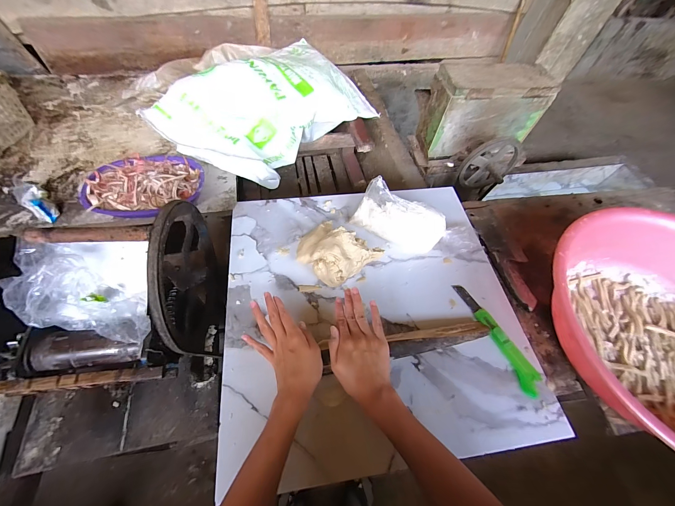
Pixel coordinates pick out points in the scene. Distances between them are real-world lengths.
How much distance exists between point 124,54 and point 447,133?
129.2 cm

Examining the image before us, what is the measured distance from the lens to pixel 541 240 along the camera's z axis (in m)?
0.613

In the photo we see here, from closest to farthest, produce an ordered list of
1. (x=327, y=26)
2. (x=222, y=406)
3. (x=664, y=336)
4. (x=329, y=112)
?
1. (x=222, y=406)
2. (x=664, y=336)
3. (x=329, y=112)
4. (x=327, y=26)

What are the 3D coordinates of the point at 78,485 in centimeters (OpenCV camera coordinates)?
(-83.4, 75.3, 92.5)

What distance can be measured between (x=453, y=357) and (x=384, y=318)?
0.122 meters

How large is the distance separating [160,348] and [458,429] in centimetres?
45.6

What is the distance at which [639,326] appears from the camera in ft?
1.599

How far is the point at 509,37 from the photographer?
1.482 meters

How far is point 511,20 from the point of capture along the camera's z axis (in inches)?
56.50

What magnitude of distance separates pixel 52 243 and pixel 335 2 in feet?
4.508

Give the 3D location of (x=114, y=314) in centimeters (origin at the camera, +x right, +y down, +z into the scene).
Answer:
(-34.2, 9.4, 43.9)

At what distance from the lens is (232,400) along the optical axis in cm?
41.1

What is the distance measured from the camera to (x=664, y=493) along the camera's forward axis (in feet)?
3.332

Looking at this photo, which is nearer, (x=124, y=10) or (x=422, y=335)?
(x=422, y=335)

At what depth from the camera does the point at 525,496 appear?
107.2 cm

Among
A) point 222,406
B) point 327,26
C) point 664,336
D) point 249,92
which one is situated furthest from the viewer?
point 327,26

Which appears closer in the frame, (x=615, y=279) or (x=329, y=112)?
(x=615, y=279)

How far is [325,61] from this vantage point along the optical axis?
1.006m

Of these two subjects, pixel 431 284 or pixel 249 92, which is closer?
pixel 431 284

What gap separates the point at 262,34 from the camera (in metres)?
1.205

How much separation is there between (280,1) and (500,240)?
4.149 ft

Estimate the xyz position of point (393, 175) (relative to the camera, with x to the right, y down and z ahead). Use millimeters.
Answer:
(205, -281, 1035)

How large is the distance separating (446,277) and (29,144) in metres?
1.311
